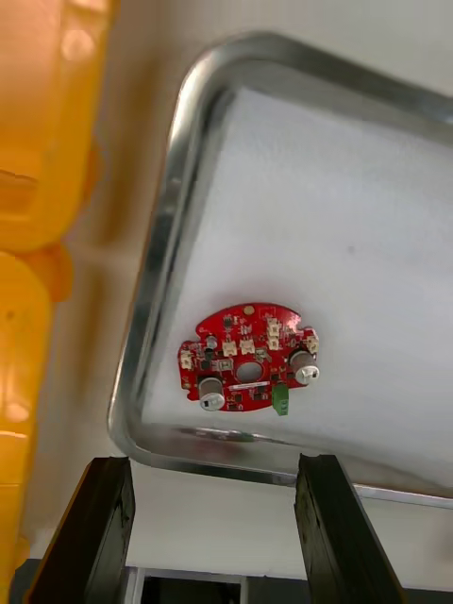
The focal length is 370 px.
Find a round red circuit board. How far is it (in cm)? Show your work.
Pixel: (247, 359)
Edges: (177, 353), (316, 360)
Apparent size = √((316 - 177)² + (360 - 353)²) = 139 px
Real size ≈ 8.8 cm
Depth = focal length × real size / apparent size = 370 × 8.8 / 139 = 23.4 cm
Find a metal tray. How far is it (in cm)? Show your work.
Pixel: (157, 310)
Edges: (277, 482), (332, 55)
Apparent size = √((332 - 277)² + (482 - 55)²) = 431 px
Real size ≈ 26.0 cm
Depth = focal length × real size / apparent size = 370 × 26.0 / 431 = 22.3 cm
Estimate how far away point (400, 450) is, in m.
0.297
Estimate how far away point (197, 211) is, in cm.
21.4
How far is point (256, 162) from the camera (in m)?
0.208
